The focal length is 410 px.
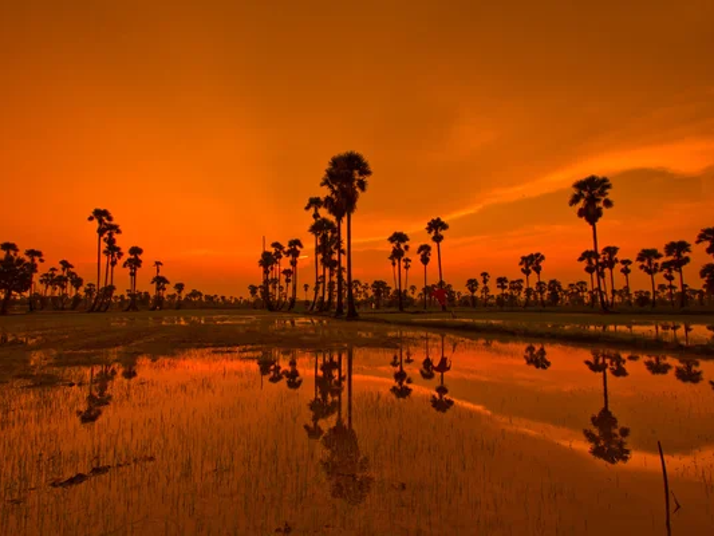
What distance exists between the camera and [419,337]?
3279 centimetres

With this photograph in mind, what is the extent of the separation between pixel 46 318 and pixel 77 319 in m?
8.10

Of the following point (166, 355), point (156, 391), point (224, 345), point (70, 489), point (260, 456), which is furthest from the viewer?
point (224, 345)

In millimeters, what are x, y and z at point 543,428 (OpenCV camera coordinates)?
(4399, 3799, 9861)

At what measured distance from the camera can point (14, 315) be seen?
71.3 metres

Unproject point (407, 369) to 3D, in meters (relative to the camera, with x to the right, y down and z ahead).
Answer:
(2.26, 4.53, 18.43)

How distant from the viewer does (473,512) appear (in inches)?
227

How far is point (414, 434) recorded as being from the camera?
9.26m

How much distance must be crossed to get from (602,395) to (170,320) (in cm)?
5496

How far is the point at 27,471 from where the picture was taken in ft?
22.7

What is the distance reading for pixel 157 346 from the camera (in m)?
26.0

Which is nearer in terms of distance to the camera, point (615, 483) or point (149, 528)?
point (149, 528)

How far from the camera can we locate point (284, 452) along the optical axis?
803 centimetres

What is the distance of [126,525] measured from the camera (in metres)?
5.26

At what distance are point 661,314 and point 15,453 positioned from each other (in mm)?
72521

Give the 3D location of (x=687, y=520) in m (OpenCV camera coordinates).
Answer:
(4.39, 3.36, 5.58)

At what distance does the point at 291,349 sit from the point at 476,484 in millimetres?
19193

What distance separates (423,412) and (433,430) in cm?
169

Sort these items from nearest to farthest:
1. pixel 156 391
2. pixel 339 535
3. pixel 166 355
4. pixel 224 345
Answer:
pixel 339 535, pixel 156 391, pixel 166 355, pixel 224 345

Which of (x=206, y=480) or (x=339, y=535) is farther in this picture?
(x=206, y=480)

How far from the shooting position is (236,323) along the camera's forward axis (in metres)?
51.3

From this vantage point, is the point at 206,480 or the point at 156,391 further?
the point at 156,391

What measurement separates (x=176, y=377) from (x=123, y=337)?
19358 mm
